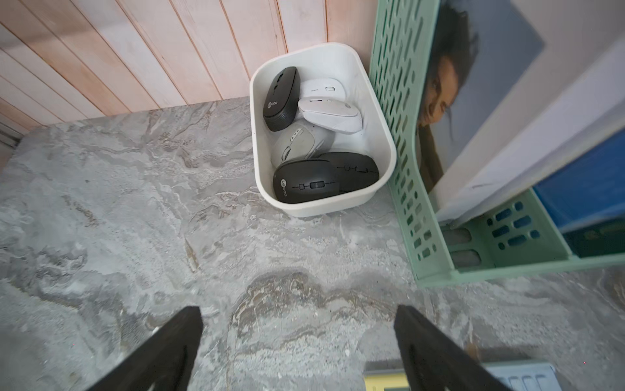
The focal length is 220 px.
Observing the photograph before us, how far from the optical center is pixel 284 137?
326 mm

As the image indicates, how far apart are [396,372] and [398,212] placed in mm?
157

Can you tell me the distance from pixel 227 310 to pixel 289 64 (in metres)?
0.349

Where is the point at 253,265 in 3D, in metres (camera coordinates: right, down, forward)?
(-0.062, 0.090, 0.291)

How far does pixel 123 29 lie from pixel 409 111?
0.424 metres

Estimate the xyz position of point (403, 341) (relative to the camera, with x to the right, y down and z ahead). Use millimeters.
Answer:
(43, 57, 90)

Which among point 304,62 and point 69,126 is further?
point 69,126

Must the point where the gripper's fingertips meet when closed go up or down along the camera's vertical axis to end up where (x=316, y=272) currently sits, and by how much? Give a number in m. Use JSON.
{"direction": "down", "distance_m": 0.043}

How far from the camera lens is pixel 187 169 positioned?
1.243 ft

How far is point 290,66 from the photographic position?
34.5 centimetres

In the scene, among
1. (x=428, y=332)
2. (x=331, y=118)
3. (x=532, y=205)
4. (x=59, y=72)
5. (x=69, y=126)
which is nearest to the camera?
(x=428, y=332)

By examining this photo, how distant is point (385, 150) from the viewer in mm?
269

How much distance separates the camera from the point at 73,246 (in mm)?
358

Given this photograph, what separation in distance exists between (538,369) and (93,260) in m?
0.554

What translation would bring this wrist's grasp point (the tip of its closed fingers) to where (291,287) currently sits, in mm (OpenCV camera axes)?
(-12, 59, 176)

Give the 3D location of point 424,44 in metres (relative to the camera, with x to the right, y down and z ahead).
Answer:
(0.095, -0.105, 0.166)

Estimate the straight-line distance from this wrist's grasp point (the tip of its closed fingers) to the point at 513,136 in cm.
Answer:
13.6

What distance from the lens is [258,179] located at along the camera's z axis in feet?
0.860

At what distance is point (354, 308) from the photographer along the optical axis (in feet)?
0.818

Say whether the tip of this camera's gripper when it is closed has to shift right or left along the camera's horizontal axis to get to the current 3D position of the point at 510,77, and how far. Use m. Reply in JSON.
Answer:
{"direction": "right", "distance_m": 0.106}

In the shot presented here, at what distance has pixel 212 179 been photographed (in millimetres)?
361

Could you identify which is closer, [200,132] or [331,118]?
[331,118]

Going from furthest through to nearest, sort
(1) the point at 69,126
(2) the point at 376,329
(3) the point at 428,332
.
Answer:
(1) the point at 69,126
(2) the point at 376,329
(3) the point at 428,332

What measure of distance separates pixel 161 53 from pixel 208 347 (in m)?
0.414

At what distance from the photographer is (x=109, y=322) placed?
0.296 m

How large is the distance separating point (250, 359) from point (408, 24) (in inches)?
13.75
